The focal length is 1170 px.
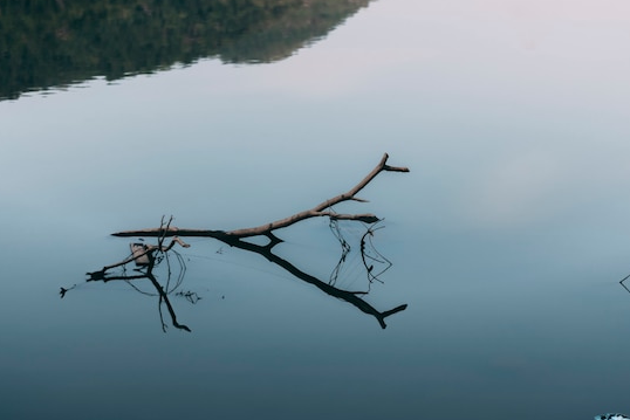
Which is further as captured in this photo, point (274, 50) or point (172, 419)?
point (274, 50)

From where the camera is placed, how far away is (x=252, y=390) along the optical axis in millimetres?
14715

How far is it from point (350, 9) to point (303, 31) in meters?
4.31

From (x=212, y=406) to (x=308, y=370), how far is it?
5.04 ft

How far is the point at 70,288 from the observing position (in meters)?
18.3

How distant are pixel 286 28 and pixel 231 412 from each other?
148 ft

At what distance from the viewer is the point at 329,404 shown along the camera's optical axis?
565 inches

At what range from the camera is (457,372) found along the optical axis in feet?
49.8

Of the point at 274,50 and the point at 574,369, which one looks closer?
the point at 574,369

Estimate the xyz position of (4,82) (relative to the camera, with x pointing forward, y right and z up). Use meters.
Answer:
(38.32, -10.15, 4.17)

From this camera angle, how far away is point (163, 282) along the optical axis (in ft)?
60.5

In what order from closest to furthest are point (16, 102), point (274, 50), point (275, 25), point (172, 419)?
1. point (172, 419)
2. point (16, 102)
3. point (274, 50)
4. point (275, 25)

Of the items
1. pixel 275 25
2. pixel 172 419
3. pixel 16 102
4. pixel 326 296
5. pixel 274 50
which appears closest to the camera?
pixel 172 419

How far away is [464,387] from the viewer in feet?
48.3

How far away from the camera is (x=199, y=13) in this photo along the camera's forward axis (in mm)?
68860

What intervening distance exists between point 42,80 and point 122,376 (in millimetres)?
25978

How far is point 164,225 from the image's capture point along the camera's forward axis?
2085cm

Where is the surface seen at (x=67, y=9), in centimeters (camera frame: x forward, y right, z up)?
(6752, -1425, 1152)

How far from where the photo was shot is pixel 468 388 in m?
14.7

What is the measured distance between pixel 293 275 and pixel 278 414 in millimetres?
4846

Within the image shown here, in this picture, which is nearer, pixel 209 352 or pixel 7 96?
pixel 209 352

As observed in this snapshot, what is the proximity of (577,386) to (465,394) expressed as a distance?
1.46m

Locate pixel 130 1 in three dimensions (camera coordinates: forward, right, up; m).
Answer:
(70.12, -11.03, 12.46)
